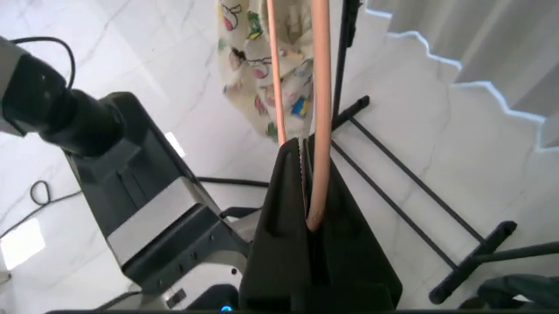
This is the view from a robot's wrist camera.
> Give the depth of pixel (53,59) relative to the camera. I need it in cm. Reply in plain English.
The estimated depth of pixel (53,59) from the camera is 156 cm.
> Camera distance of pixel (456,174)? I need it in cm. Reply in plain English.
In this image, the depth of pixel (456,174) is roughly 108 cm.
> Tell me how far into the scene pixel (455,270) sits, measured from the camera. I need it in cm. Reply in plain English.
Pixel (455,270) sits 94 cm from the camera.
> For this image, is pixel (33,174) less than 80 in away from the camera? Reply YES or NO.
YES
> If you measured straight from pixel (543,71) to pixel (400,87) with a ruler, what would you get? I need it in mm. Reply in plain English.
Taking depth into account, pixel (543,71) and pixel (400,87) are 482 mm apart.
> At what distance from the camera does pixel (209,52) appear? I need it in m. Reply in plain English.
Pixel (209,52) is at a depth of 1.48 m.
